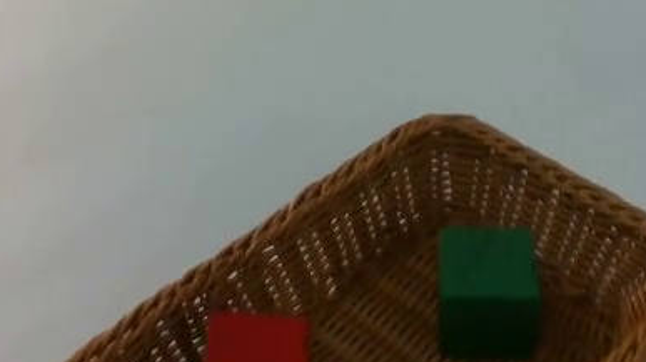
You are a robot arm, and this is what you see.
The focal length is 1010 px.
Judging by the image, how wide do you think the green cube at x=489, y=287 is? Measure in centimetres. Something like 4.8 cm.
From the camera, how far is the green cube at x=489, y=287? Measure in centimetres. 50.5 cm, roughly.
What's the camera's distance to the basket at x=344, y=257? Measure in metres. 0.575 m from the camera.
